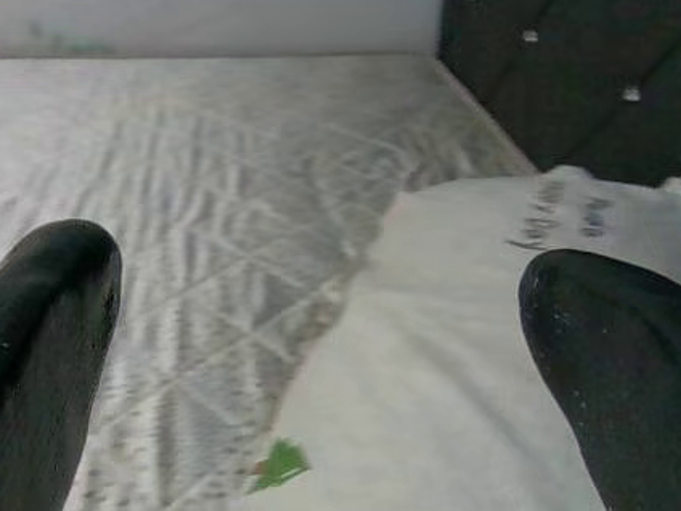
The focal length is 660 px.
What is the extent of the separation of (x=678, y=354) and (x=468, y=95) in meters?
1.183

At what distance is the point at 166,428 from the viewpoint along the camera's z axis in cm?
54.8

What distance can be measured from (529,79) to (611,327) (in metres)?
0.966

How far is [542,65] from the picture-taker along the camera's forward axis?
3.077 ft

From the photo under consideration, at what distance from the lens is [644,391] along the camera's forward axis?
0.078 m

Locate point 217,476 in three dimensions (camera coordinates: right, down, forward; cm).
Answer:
(-9.8, 17.4, 51.5)

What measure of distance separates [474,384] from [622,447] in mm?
323

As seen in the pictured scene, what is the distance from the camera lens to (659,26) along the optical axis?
696 mm

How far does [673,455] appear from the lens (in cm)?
7.4

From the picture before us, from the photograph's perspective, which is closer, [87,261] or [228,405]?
[87,261]

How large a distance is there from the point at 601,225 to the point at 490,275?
0.400ft

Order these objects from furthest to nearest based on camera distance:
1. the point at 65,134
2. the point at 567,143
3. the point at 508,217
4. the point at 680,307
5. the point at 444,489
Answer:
1. the point at 65,134
2. the point at 567,143
3. the point at 508,217
4. the point at 444,489
5. the point at 680,307

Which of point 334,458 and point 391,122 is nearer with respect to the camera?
point 334,458

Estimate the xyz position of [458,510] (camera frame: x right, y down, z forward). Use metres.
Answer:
(0.058, 0.127, 0.338)

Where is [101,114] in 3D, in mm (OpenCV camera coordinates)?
(-406, -240, 1067)

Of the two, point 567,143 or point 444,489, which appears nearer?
point 444,489

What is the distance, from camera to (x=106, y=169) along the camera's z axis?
0.909 m

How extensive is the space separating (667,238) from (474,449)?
0.961ft

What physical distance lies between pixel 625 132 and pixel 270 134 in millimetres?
518

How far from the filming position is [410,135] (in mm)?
1055

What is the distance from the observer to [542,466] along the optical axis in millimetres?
352

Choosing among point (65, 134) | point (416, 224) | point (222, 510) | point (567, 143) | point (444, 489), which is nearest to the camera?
point (444, 489)

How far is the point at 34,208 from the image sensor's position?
81.3 cm
